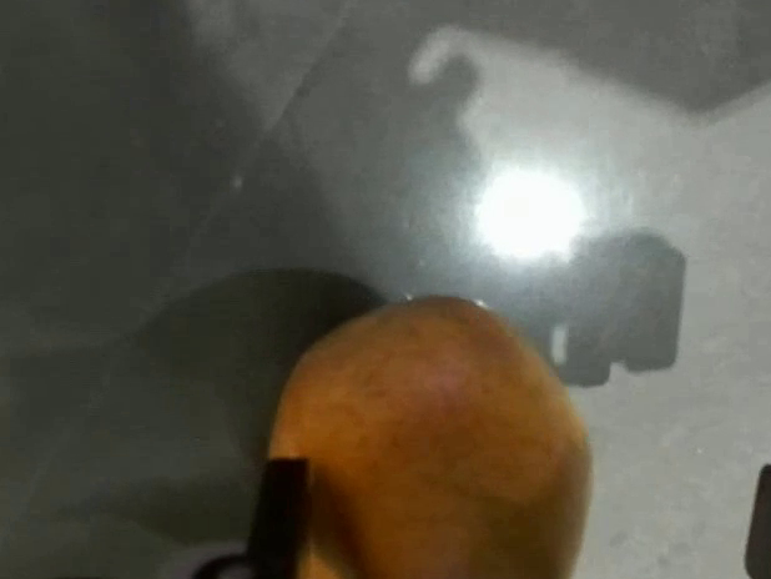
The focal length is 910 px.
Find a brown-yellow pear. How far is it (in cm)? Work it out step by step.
Location: (427, 417)
Edges: (284, 390), (578, 549)
Size in pixels = √((578 - 284)² + (549 - 390)²) = 334 px
Physical size ≈ 6.1 cm
Distance from the camera = focal length × physical size / size in pixels = 910 × 6.1 / 334 = 16.6 cm
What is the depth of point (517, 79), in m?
0.208
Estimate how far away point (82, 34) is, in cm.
17.3
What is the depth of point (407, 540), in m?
0.145
